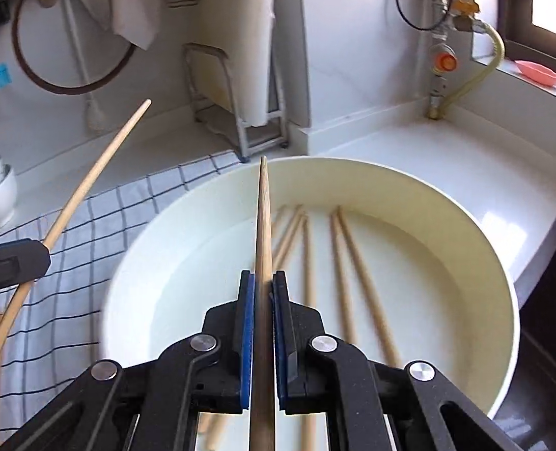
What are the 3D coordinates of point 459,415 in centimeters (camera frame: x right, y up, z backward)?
(4.3, -4.5, -5.4)

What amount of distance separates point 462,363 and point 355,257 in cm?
13.3

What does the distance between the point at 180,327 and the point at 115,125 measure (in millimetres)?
457

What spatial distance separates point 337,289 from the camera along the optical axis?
25.2cm

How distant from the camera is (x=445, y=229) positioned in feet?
0.82

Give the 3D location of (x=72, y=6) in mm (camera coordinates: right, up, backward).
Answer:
(-342, 366, -342)

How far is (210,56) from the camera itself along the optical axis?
0.41m

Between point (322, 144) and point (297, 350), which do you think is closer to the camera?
point (297, 350)

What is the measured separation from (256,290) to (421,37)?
560 millimetres

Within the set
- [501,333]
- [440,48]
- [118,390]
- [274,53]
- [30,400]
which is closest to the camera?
[118,390]

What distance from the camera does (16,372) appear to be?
0.21 m

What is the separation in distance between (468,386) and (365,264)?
0.453 ft

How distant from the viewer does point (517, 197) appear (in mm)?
355

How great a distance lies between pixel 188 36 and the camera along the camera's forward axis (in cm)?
48.5

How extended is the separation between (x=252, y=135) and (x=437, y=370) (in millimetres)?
425

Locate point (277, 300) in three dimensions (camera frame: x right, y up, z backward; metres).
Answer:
(0.000, -0.026, -0.104)

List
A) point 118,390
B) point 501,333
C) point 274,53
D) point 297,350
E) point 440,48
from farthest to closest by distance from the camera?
1. point 440,48
2. point 274,53
3. point 501,333
4. point 297,350
5. point 118,390

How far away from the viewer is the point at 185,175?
407 millimetres

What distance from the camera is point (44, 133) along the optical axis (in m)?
0.45

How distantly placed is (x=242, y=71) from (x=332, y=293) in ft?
0.92

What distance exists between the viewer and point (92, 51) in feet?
1.35

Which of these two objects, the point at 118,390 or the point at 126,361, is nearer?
the point at 118,390

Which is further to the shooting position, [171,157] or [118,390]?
[171,157]
